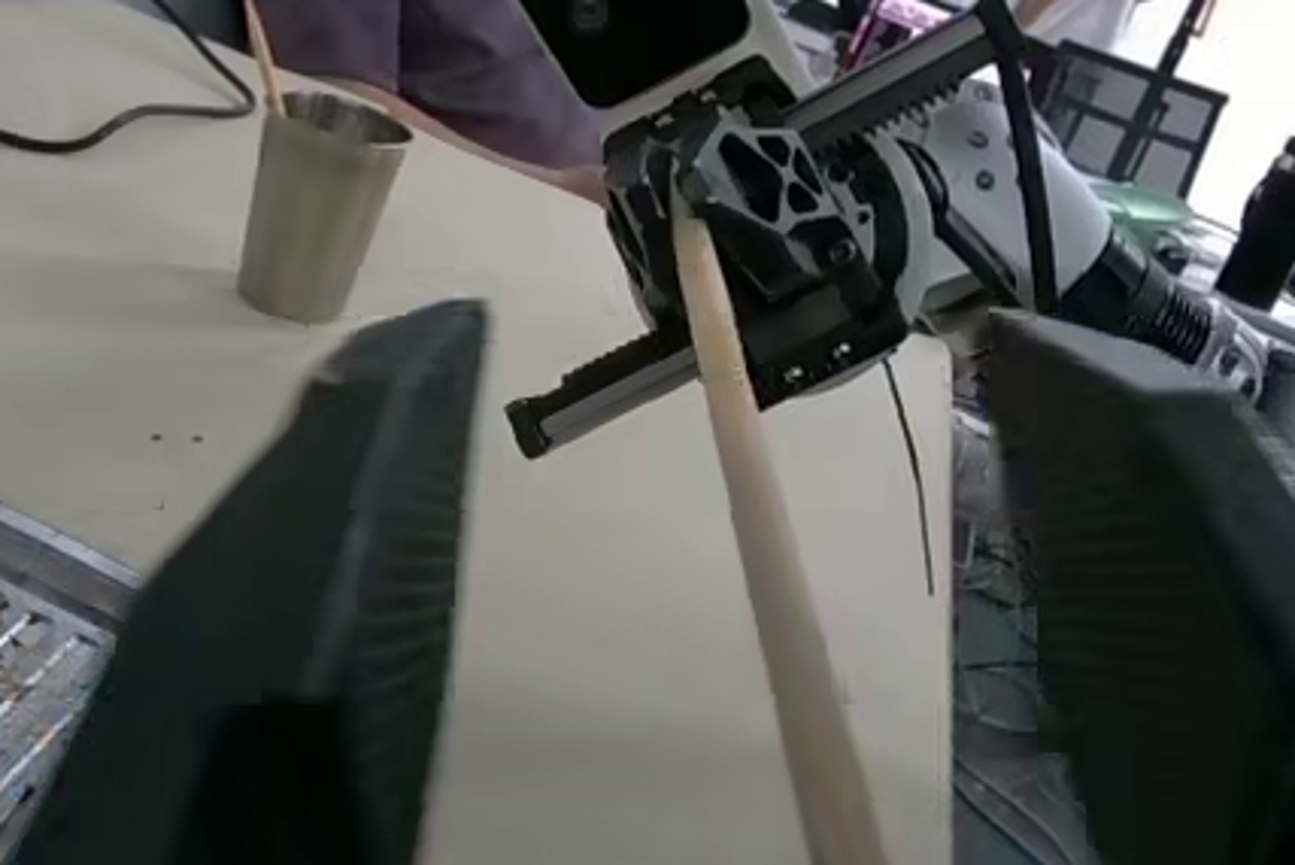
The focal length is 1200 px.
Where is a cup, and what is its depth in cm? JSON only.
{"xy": [329, 153], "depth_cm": 46.8}
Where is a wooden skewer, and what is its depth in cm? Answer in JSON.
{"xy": [274, 107], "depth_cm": 47.3}
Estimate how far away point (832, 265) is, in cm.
20.1
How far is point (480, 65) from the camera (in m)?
1.139
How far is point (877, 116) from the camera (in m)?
0.235
